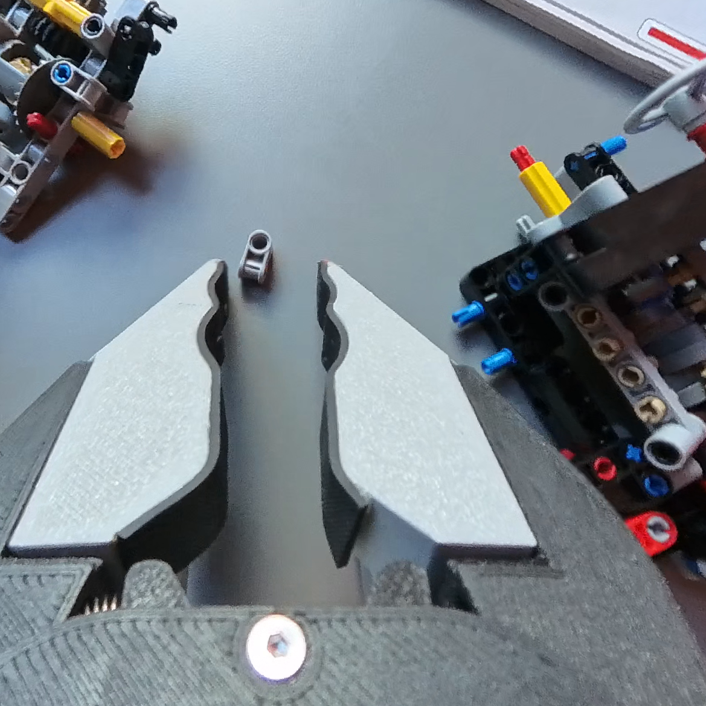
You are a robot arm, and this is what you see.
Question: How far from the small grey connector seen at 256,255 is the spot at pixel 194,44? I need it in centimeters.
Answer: approx. 8.8 centimeters

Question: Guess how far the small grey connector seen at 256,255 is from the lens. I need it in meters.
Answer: approx. 0.146 meters

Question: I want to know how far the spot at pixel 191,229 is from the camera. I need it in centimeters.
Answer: approx. 15.0 centimeters

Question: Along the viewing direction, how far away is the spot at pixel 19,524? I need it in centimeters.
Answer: approx. 6.1 centimeters

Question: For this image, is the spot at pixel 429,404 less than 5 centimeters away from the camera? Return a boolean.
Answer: false

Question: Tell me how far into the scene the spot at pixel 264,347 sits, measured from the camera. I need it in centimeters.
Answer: approx. 14.8 centimeters

